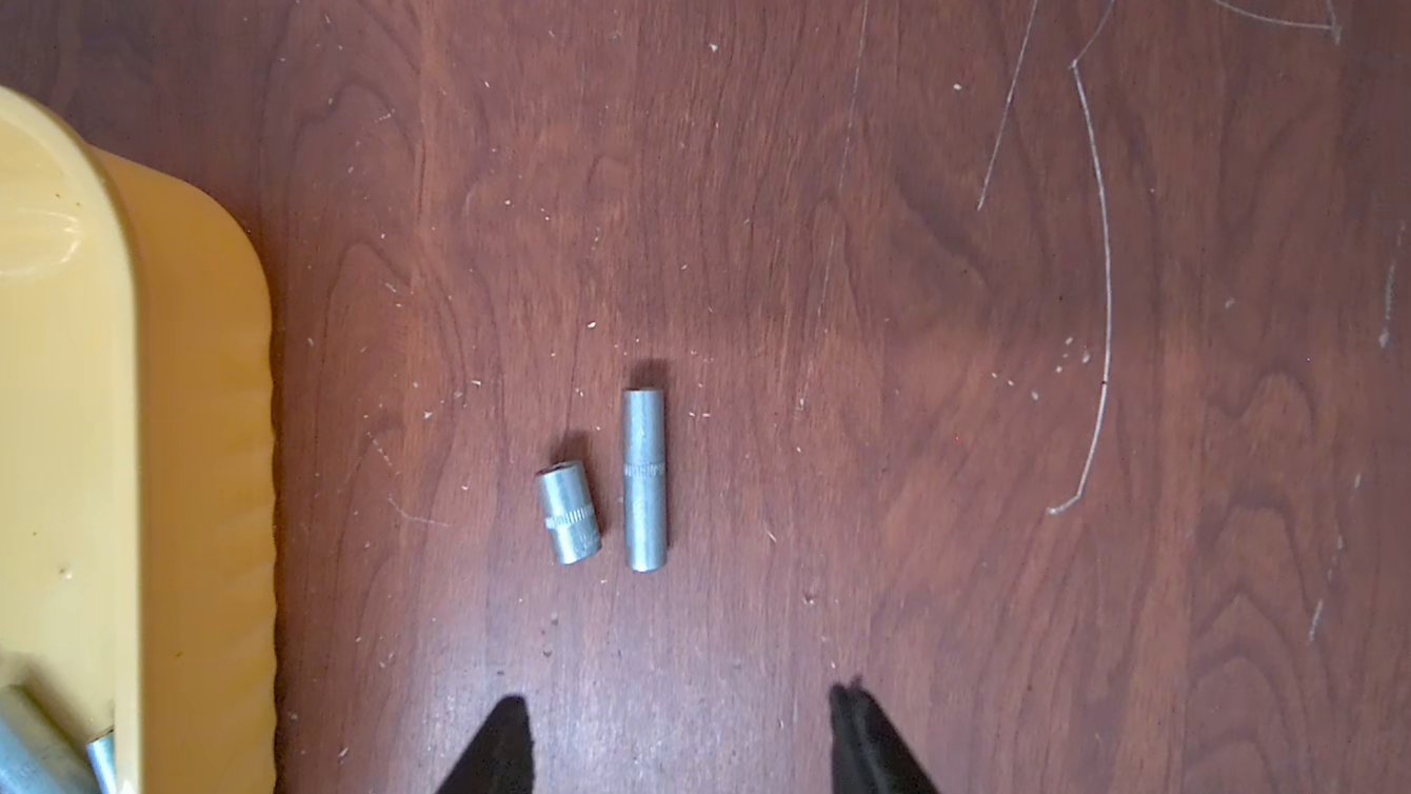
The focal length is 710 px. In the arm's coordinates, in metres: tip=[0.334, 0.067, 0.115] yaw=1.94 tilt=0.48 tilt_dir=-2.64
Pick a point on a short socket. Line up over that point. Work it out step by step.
Short socket: at (567, 493)
Where the gripper would land: (725, 534)
Offset right in the image ≈ -0.042 m
Offset up in the image ≈ 0.012 m
Image right, in the arm's axes = (cos(yaw), sin(yaw)) = (cos(1.94), sin(1.94)) = (-0.361, 0.933)
Image up, in the arm's axes = (-sin(yaw), cos(yaw)) = (-0.933, -0.361)
Move = offset right × image right + offset up × image up = -0.042 × (-0.361, 0.933) + 0.012 × (-0.933, -0.361) = (0.004, -0.044) m
New position = tip + move = (0.334, 0.067) + (0.004, -0.044) = (0.338, 0.023) m
Length of the move = √(0.004² + (-0.044)²) = 0.044 m
Lined up before moving (within 0.02 m)? 0.044 ≥ 0.02, so no
